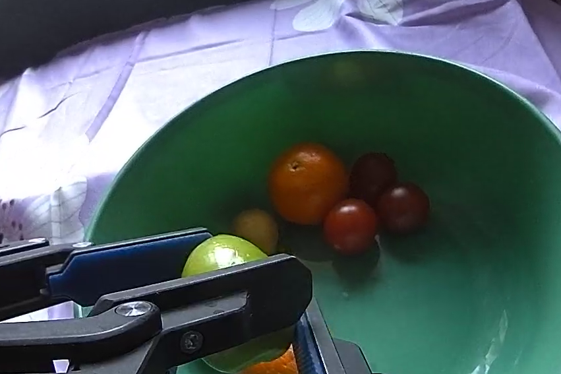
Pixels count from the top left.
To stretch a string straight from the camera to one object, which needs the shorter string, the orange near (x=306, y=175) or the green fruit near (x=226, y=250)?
the green fruit
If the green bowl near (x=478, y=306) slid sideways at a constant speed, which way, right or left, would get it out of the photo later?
left
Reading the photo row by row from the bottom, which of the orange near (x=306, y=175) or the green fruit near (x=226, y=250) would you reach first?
the green fruit
